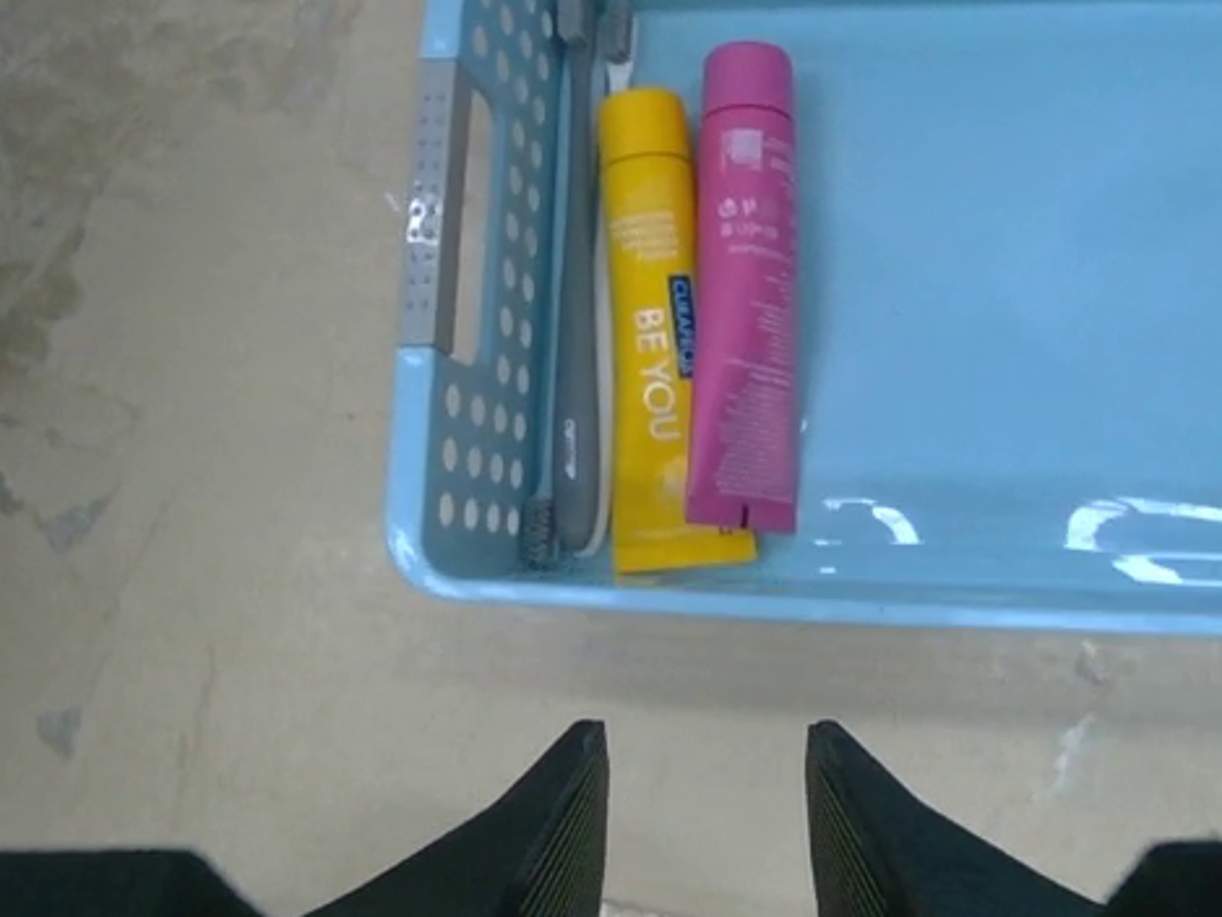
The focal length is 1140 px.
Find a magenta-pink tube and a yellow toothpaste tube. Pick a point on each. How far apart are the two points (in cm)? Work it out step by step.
Magenta-pink tube: at (741, 493), depth ≈ 33.7 cm
Yellow toothpaste tube: at (647, 199), depth ≈ 34.7 cm
Gap in the image plane ≈ 9.4 cm
Depth gap = 34.7 - 33.7 = 1.0 cm
Total distance = √(gap in the image plane² + depth gap²) = √(9.4² + 1.0²) = 9.5 cm
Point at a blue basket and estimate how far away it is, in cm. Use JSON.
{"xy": [1171, 37], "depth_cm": 35.9}
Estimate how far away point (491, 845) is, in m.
0.094
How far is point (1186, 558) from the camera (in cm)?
34.0
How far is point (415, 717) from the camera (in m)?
0.369
